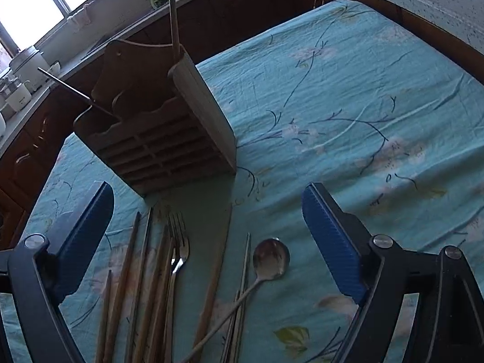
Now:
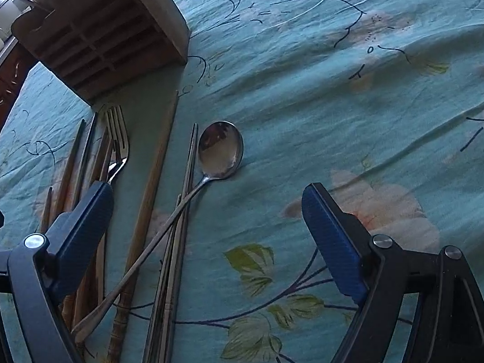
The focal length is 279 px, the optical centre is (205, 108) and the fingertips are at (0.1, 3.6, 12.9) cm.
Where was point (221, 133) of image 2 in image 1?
[273, 248]
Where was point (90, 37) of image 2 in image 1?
[152, 148]
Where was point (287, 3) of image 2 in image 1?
[323, 124]
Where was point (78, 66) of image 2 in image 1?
[137, 168]
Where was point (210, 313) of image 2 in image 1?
out of view
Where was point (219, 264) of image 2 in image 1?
[270, 339]
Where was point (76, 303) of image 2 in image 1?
out of view
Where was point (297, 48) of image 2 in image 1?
[331, 174]
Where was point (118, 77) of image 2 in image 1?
[172, 179]
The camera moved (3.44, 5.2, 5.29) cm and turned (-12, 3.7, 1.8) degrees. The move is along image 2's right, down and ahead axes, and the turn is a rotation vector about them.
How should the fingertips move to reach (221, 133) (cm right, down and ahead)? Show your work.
Match in image 1: (273, 248)
Lens distortion: too large to triangulate
Depth: about 17.2 cm
Right of the camera = (x - centre x) * depth / focal length = (221 - 205) * 17.2 / 279 = 1.0 cm
Down from the camera = (y - centre y) * depth / focal length = (133 - 108) * 17.2 / 279 = 1.5 cm
From the fingertips = (right, down, depth) - fingertips = (1.0, 1.5, 17.2) - (0.1, 3.6, 12.9) = (0.9, -2.1, 4.3) cm
Between the fingers? no
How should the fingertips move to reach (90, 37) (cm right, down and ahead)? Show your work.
Match in image 1: (152, 148)
Lens distortion: too large to triangulate
Depth: about 24.7 cm
Right of the camera: about -11.1 cm
Down from the camera: about -6.9 cm
From the fingertips = (right, down, depth) - fingertips = (-11.1, -6.9, 24.7) - (0.1, 3.6, 12.9) = (-11.2, -10.5, 11.8) cm
Between the fingers? no
